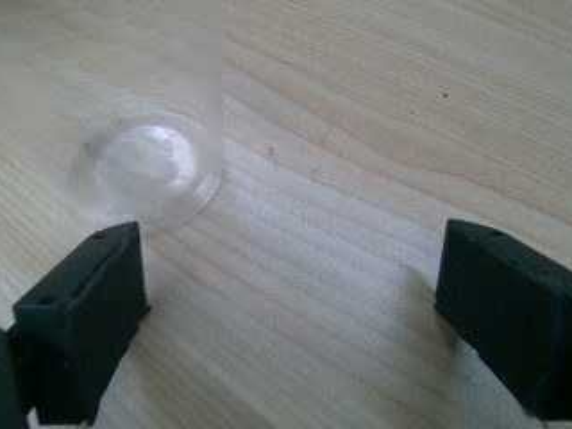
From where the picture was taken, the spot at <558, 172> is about 12.9 cm away.
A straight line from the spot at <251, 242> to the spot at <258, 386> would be 3.8 cm long.
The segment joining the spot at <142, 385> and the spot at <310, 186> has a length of 7.2 cm.
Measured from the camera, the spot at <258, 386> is 9.2 cm away.
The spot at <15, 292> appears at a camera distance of 9.8 cm.
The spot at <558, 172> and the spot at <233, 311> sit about 11.1 cm from each other.
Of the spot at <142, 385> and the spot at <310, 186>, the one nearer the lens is the spot at <142, 385>.
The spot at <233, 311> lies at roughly 10.0 cm from the camera.
